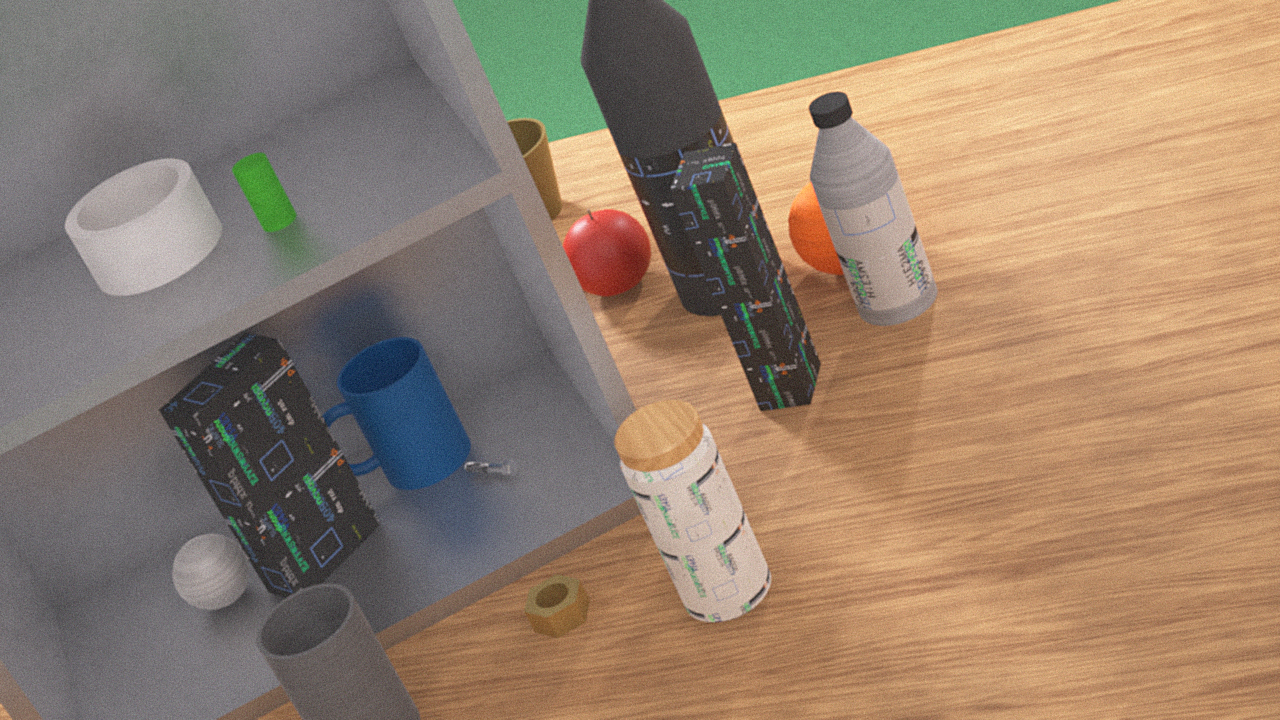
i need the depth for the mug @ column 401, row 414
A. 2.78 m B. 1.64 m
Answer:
B.
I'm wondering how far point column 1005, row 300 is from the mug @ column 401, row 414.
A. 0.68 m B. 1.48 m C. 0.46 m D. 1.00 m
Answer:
C.
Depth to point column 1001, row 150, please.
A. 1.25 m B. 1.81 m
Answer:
B.
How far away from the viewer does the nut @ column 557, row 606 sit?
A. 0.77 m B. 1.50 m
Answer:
B.
